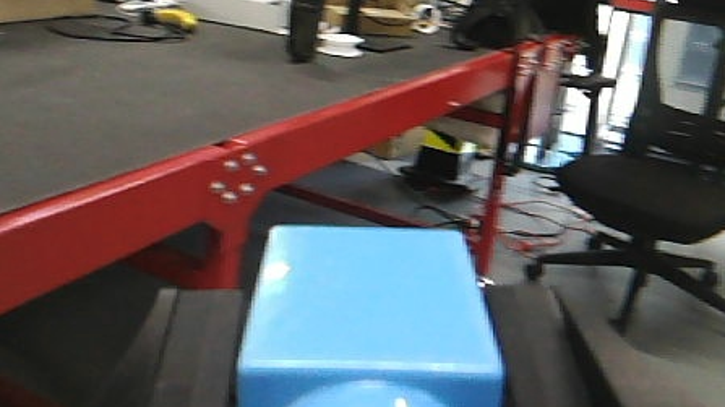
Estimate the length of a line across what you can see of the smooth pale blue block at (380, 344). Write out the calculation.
Actual size ≈ 3.0 cm
Opposite edges: (243, 342), (496, 347)
Size in the image = sqrt((496 - 243)^2 + (347 - 342)^2) = 253 px
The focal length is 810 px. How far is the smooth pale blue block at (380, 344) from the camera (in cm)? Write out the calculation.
Distance = focal length * actual size / size in the image = 810 * 3.0 / 253 = 9.6 cm
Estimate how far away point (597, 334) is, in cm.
10.4
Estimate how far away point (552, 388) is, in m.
0.095
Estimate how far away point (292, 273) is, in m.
0.109
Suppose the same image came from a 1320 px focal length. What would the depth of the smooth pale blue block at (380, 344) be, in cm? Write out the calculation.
Distance = focal length * actual size / size in the image = 1320 * 3.0 / 253 = 15.7 cm
